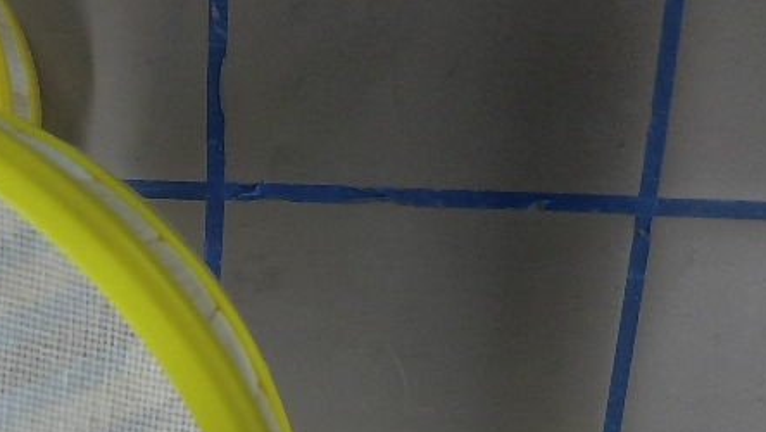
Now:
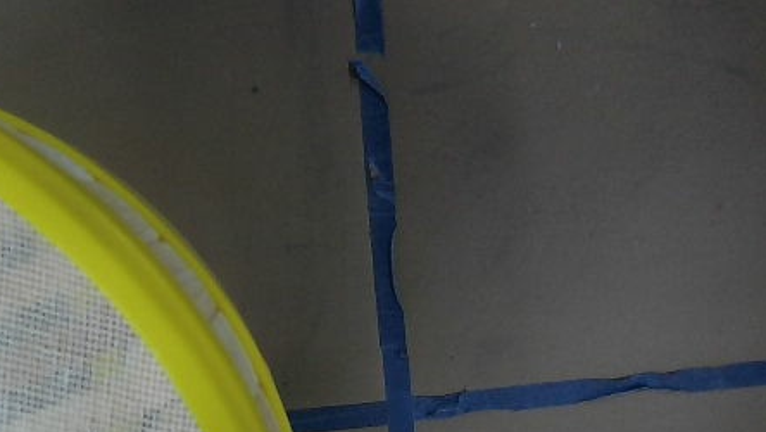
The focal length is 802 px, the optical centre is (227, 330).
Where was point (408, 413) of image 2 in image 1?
[220, 194]
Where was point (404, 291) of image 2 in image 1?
[227, 103]
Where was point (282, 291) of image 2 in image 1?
[142, 91]
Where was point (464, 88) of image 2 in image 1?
out of view
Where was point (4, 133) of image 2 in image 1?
moved
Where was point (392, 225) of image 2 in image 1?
[223, 54]
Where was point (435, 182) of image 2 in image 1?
[256, 27]
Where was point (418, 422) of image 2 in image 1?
[227, 201]
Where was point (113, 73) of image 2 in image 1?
out of view
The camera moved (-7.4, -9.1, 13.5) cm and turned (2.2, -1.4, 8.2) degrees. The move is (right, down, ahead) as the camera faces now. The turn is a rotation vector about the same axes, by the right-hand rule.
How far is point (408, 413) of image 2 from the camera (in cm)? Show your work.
Match in image 1: (220, 194)
Lens distortion: small
With the camera's turn undone = (220, 194) rotated by (-2.2, 1.4, -8.2) degrees = (222, 226)
Shift in y = 226 - 413 = -187 px
Pixels from centre = 226 - 330 = -104 px
Depth = (focal length · move down - pixels from centre · move ahead) / shift = (802 · (-9.1) - (-104) · 13.5) / (-187) = (-7298.2 - (-1404)) / (-187) = -5894.2 / (-187) = 31.5 cm
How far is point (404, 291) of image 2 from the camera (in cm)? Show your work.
Match in image 1: (227, 103)
Lens distortion: small
With the camera's turn undone = (227, 103) rotated by (-2.2, 1.4, -8.2) degrees = (217, 137)
Shift in x = 217 - 404 = -187 px
Pixels from centre = 217 - 227 = -10 px
Depth = (focal length · move right - pixels from centre · move ahead) / shift = (802 · (-7.4) - (-10) · 13.5) / (-187) = (-5934.8 - (-135)) / (-187) = -5799.8 / (-187) = 31.0 cm
